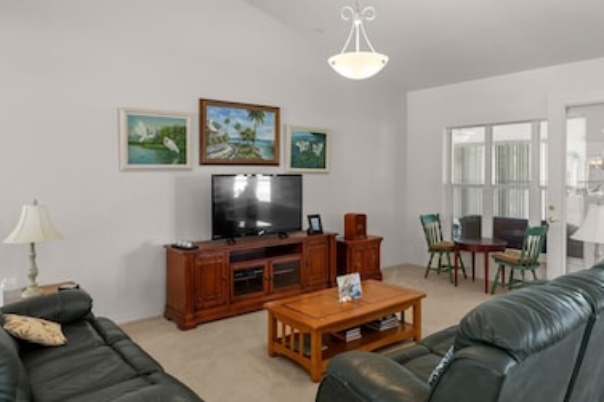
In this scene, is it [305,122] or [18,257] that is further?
[305,122]

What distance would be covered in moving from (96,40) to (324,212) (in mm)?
3245

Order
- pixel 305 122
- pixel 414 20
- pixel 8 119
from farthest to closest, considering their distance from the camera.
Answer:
pixel 305 122 > pixel 414 20 > pixel 8 119

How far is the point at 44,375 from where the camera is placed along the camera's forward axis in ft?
8.01

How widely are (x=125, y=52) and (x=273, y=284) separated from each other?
2766 millimetres

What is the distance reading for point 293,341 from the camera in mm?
3554

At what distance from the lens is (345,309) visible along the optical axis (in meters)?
3.42

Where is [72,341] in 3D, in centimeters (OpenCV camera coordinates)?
(-134, 82, 285)

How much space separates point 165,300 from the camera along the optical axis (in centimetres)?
478

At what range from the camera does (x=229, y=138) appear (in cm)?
504

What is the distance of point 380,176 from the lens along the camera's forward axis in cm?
654

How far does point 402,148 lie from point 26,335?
5.45 meters

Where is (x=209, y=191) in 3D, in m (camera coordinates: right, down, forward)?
(-0.98, -0.12, 4.95)

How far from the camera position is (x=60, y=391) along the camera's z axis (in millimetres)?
2264

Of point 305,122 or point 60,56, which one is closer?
point 60,56

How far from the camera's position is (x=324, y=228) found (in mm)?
6005

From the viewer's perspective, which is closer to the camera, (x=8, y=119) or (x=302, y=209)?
(x=8, y=119)

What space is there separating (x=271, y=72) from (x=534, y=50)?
3018 mm

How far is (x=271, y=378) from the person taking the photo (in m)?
3.30

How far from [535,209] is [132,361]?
4773 mm

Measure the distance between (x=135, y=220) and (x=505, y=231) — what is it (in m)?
4.43

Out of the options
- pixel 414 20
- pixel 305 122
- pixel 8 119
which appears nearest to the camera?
pixel 8 119

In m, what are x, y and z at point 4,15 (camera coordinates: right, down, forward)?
(-2.47, -1.56, 3.84)
